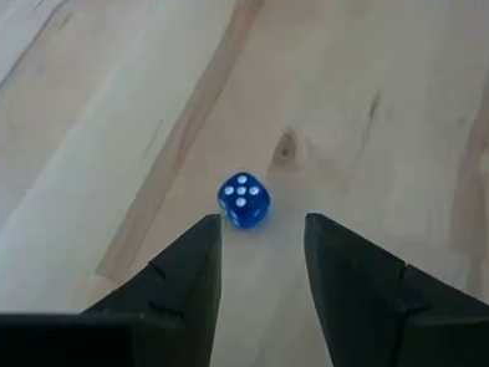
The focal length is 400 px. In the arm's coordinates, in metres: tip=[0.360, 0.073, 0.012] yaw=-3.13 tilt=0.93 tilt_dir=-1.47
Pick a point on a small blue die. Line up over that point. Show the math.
Small blue die: pixel (244, 200)
Where the gripper would land: (269, 264)
Error right in the image ≈ -0.007 m
Error up in the image ≈ 0.017 m
Image right, in the arm's axes = (cos(yaw), sin(yaw)) = (cos(-3.13), sin(-3.13)) = (-1.000, -0.012)
Image up, in the arm's axes = (-sin(yaw), cos(yaw)) = (0.012, -1.000)
Move = error right × image right + error up × image up = -0.007 × (-1.000, -0.012) + 0.017 × (0.012, -1.000) = (0.007, -0.017) m
New position = tip + move = (0.360, 0.073) + (0.007, -0.017) = (0.367, 0.056) m
Length of the move = √(0.007² + (-0.017)²) = 0.018 m
Lined up to begin with (within 0.02 m)? 0.018 < 0.02, so yes
